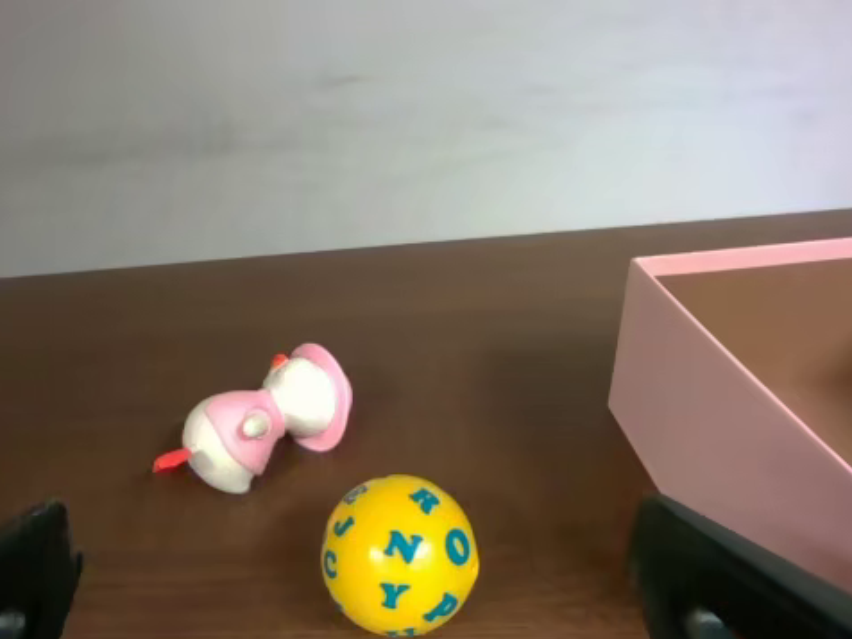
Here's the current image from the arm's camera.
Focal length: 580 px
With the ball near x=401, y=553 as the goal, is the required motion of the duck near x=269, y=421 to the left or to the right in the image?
right
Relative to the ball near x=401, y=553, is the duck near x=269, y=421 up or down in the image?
up
